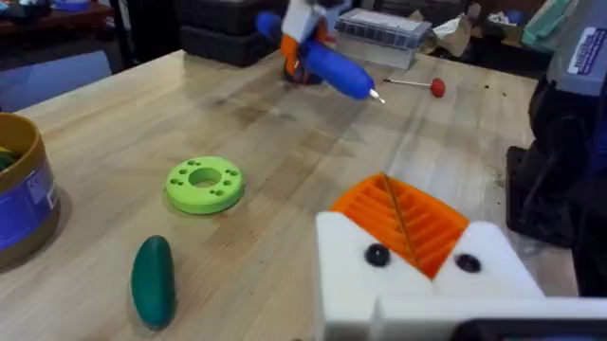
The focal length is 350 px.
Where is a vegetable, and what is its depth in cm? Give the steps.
Location: (153, 280)
Endpoints: (128, 285), (174, 285)
Span in pixels = 174 - 128 = 46 px
Actual span ≈ 3.7 cm
Distance = focal length * actual span / span in pixels = 350 * 3.7 / 46 = 28.2 cm
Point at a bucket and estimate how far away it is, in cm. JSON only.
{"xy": [24, 203], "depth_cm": 29.6}
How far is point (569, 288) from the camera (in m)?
0.350
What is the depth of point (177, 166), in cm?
42.3
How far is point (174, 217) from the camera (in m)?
0.383
